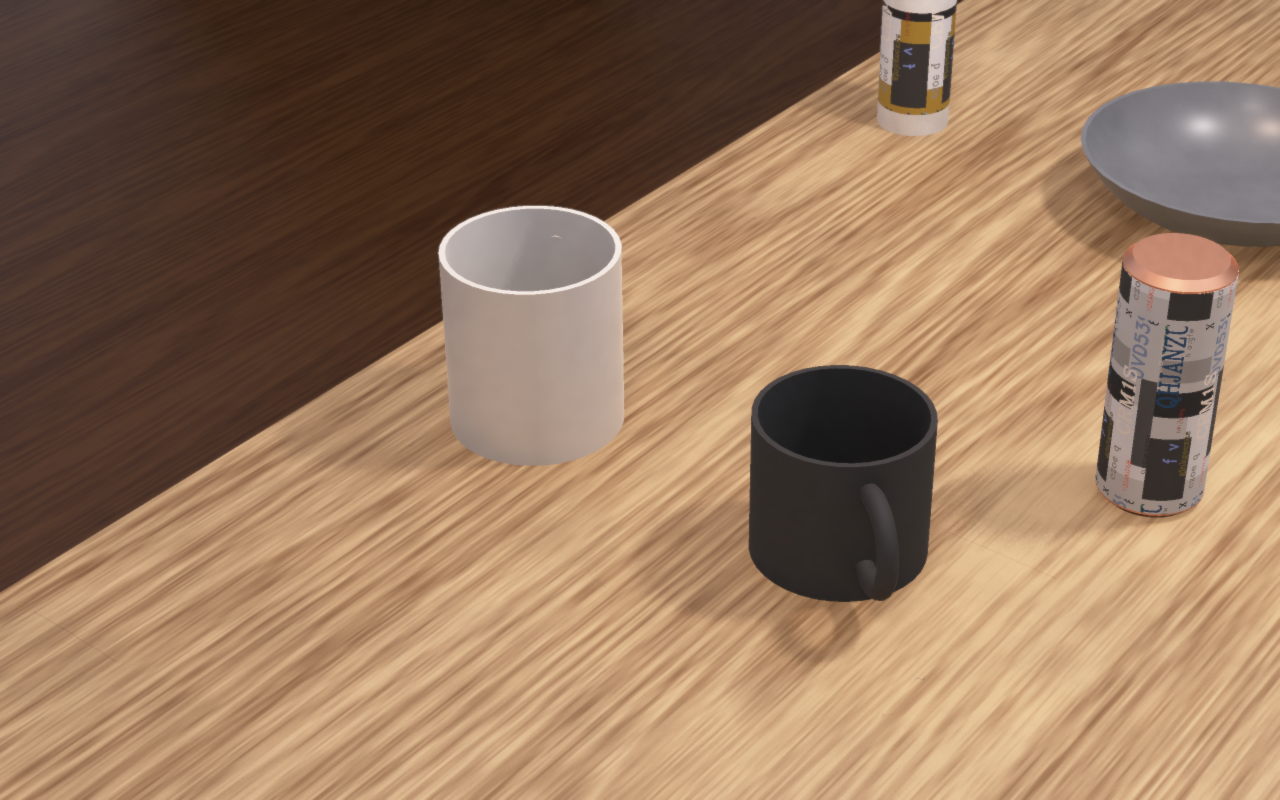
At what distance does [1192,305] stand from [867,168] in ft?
1.367

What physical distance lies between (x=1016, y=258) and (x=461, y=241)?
35.6cm

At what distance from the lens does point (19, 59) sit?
139.61 inches

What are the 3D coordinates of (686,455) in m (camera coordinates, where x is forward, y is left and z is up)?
(1.124, -0.024, -0.028)

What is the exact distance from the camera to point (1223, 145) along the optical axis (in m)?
1.388

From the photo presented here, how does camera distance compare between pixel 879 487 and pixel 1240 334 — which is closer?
pixel 879 487

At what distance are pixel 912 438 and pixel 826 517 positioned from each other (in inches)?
2.99

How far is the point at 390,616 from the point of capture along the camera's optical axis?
3.331 feet

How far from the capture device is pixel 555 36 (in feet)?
11.813

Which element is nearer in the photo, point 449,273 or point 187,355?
point 449,273

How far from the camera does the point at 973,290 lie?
1.262 meters

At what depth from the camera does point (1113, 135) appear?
136.8 centimetres

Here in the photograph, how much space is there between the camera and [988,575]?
1036mm

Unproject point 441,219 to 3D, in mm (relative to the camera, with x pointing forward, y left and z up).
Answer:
(3071, 278, 253)

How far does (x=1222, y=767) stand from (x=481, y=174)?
2.362 m

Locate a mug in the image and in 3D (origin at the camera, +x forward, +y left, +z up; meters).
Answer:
(841, 505), at (0.991, -0.091, -0.048)

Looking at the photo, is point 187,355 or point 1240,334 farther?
point 187,355

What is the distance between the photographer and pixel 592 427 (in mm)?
1118
